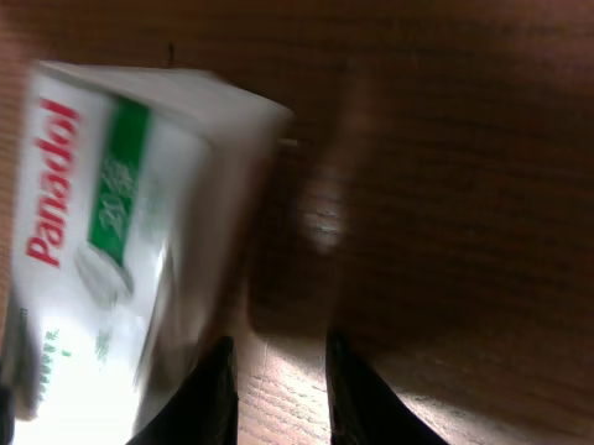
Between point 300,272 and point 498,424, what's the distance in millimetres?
53 mm
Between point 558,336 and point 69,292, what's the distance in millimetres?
91 mm
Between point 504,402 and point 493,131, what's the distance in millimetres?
56 mm
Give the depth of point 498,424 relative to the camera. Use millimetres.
88 mm
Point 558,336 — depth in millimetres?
80 mm
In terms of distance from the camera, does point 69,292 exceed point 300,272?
no
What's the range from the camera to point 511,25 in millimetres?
72 mm
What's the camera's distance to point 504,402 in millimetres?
86 mm
